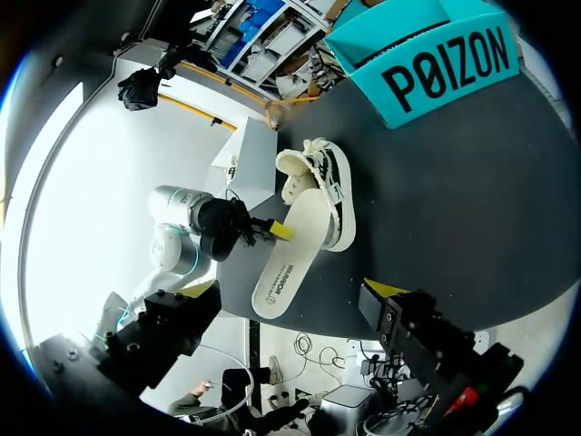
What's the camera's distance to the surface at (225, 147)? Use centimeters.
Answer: 76.2 centimeters
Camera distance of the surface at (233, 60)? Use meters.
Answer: 1.587 meters
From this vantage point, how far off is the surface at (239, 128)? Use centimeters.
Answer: 67.5 centimeters
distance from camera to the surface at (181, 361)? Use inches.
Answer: 42.4 inches
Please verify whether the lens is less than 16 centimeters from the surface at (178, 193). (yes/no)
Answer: No
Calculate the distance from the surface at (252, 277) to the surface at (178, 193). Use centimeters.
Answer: 33.6 centimeters
